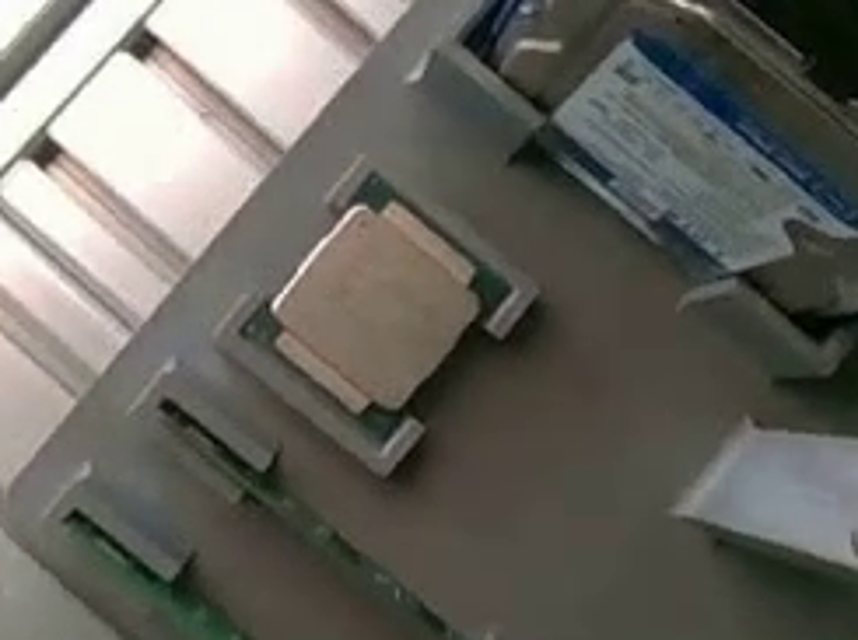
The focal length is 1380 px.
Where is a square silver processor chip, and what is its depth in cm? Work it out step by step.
Location: (376, 313)
Opposite edges: (316, 380), (438, 235)
Apparent size = sqrt((438 - 316)^2 + (380 - 235)^2) = 189 px
Actual size: about 4.9 cm
Depth = focal length * actual size / apparent size = 1380 * 4.9 / 189 = 35.8 cm
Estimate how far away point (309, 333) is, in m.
0.356
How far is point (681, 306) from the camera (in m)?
0.372
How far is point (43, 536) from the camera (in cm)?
37.1
